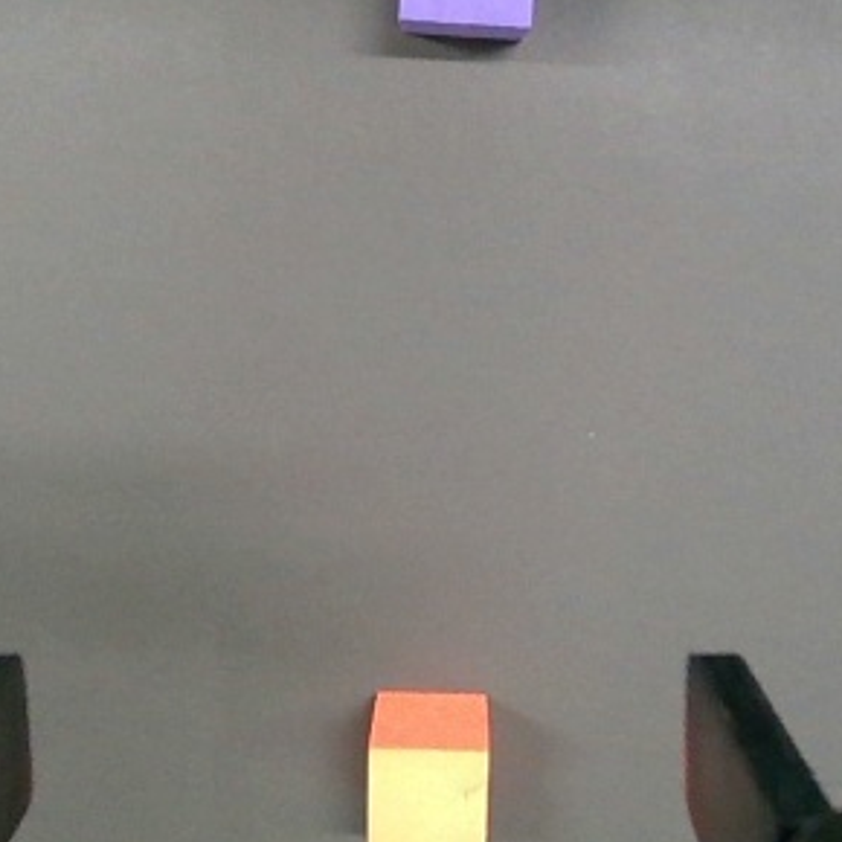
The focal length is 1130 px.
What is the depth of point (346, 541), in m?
0.609
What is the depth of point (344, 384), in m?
0.598
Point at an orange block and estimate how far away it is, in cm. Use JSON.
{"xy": [431, 741], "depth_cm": 56.5}
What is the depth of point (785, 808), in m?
0.113
